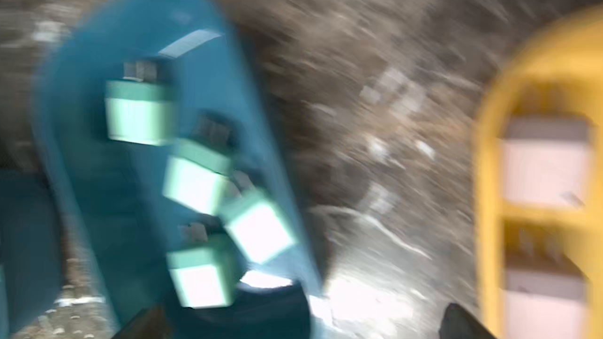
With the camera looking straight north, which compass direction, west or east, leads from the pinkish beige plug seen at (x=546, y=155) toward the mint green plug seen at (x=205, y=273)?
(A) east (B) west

B

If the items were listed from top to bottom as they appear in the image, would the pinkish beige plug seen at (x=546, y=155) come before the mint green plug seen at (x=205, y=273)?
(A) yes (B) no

A

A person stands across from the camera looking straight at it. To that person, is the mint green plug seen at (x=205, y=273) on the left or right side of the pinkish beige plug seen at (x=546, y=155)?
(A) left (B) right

B

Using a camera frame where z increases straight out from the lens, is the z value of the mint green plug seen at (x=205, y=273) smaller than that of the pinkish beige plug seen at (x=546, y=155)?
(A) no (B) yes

A

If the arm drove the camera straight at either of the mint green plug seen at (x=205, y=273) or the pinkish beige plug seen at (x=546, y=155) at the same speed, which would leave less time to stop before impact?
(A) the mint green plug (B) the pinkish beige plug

B

